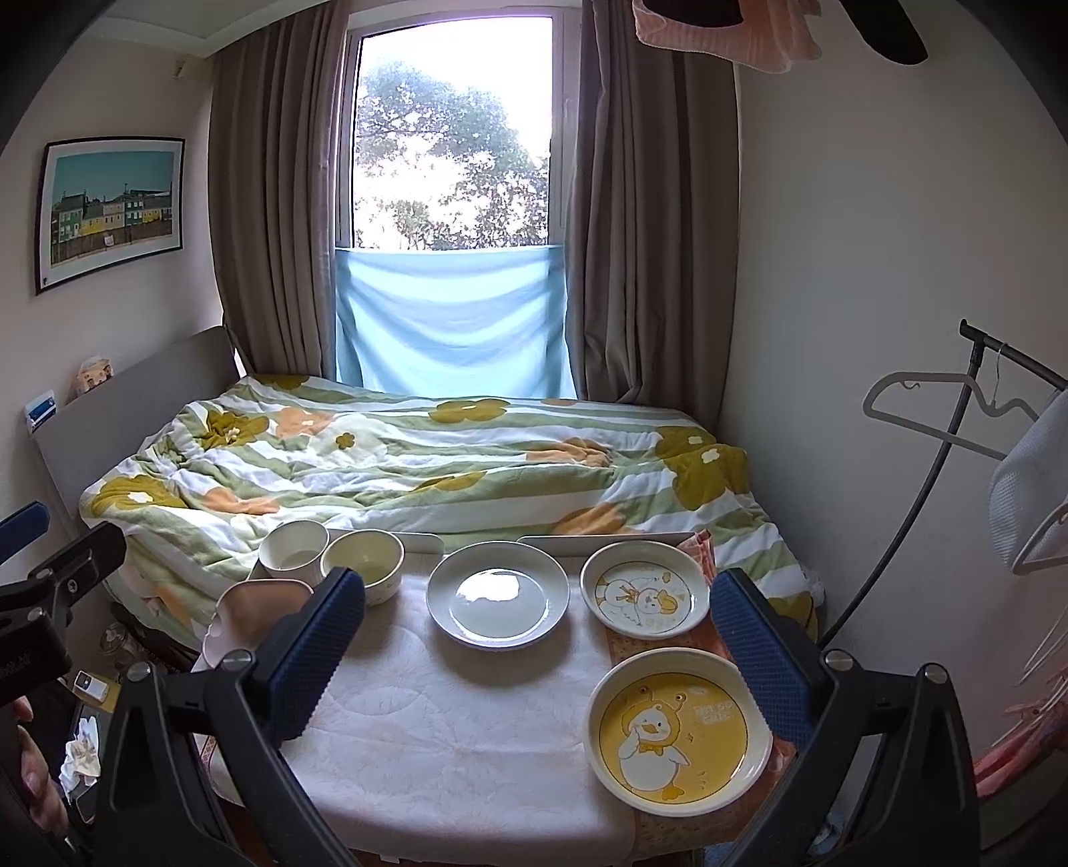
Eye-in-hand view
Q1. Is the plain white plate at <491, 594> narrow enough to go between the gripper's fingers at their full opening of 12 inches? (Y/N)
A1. Y

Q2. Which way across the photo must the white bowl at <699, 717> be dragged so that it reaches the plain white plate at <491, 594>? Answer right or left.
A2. left

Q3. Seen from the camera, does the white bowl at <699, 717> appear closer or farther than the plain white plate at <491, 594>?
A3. closer

